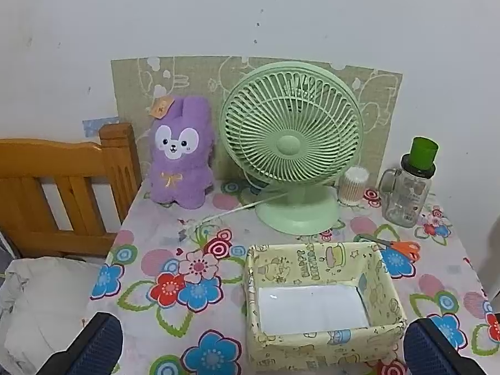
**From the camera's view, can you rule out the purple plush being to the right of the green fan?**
yes

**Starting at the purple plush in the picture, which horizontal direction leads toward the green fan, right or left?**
right

